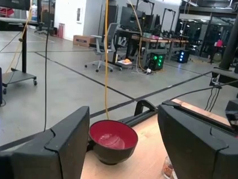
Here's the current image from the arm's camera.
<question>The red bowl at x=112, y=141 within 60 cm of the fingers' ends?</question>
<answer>yes</answer>
